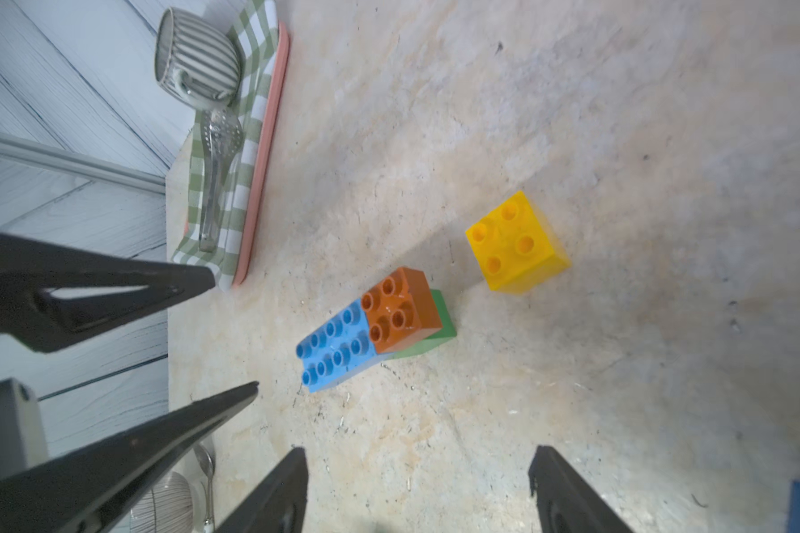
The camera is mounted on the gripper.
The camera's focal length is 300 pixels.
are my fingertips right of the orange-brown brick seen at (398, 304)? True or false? true
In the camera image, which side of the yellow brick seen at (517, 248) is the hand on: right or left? left
